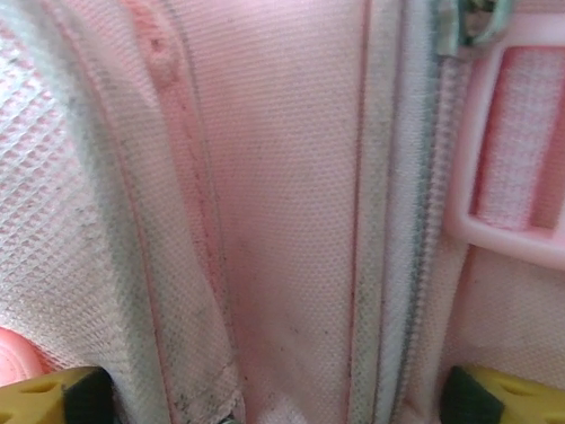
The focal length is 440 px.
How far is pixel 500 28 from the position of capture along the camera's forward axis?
6.8cm

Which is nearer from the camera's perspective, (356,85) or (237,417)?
(356,85)

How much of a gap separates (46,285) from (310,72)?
0.210 ft

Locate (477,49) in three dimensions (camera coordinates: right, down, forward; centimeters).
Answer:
(3.1, -2.6, 7.0)

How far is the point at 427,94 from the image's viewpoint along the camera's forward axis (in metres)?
0.07

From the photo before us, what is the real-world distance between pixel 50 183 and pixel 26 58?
2.0cm

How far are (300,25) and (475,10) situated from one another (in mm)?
29

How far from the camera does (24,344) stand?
0.09m

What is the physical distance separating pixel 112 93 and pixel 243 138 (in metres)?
0.03

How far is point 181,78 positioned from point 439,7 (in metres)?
0.05

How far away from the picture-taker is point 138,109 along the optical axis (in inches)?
3.01

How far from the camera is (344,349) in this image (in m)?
0.09

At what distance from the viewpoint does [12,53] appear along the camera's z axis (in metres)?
0.07

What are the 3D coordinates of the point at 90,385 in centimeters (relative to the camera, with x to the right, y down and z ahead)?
(-3.7, 3.3, 8.2)

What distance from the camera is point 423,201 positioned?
0.260 feet

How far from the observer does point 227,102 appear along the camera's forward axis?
0.298ft

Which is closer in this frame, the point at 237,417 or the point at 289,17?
the point at 289,17

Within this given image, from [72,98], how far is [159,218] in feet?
0.08

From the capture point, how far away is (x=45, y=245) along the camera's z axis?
7.9 cm

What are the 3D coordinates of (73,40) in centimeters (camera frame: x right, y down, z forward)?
(-3.2, -2.7, 6.8)
